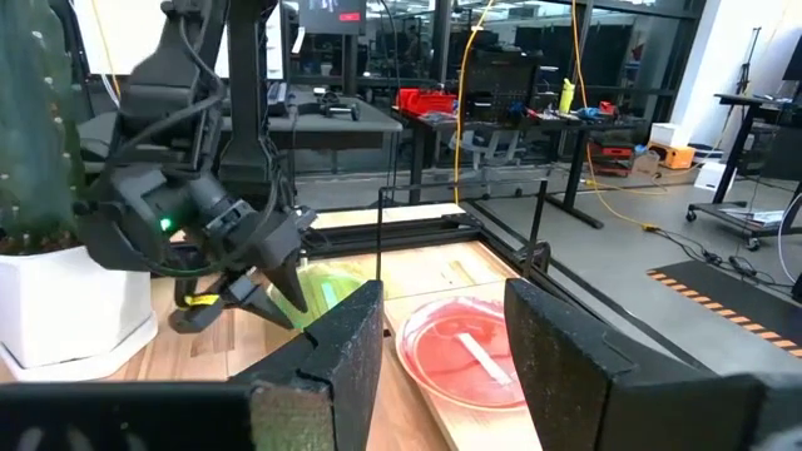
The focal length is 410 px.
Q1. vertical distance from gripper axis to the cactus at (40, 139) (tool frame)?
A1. Up: 0.8 cm.

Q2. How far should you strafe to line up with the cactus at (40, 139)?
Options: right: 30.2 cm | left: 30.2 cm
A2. left: 30.2 cm

